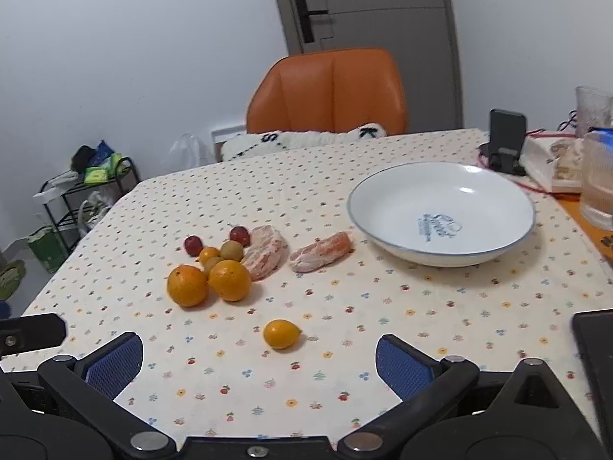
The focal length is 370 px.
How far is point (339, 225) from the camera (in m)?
0.416
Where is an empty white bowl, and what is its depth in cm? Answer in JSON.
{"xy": [443, 215], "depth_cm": 37.6}
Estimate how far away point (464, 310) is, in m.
0.264
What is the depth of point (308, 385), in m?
0.248
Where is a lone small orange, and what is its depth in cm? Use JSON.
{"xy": [282, 333], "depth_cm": 27.6}
